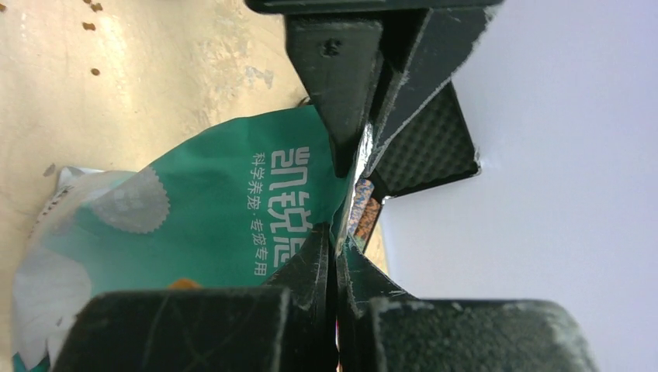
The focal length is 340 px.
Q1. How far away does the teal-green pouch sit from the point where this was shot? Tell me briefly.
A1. Approximately 170 millimeters.

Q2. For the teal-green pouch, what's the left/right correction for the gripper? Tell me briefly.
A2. From here, 64 millimeters to the left.

